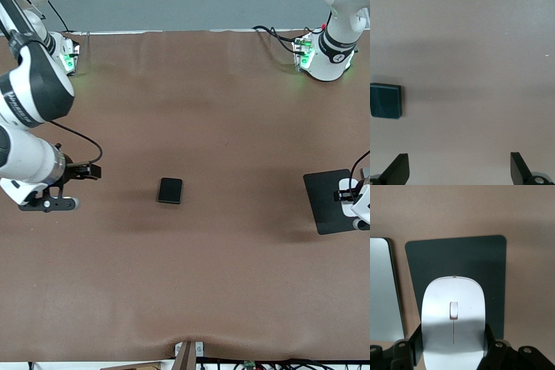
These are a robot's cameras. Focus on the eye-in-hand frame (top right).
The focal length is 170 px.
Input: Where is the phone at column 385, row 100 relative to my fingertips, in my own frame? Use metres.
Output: 0.187 meters left / 0.014 meters up / 0.242 meters forward
